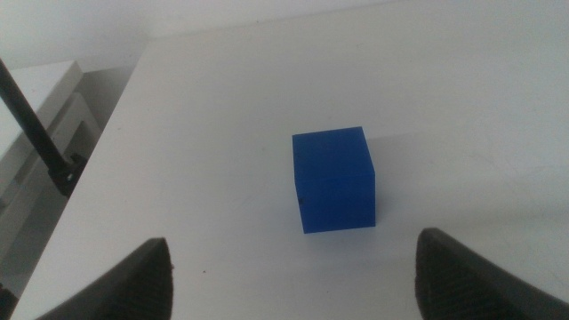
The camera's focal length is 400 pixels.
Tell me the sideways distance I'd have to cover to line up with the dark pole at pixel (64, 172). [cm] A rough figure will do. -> 24 to the left
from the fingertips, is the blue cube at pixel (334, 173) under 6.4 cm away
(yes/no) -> No
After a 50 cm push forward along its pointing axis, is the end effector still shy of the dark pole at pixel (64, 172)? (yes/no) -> No
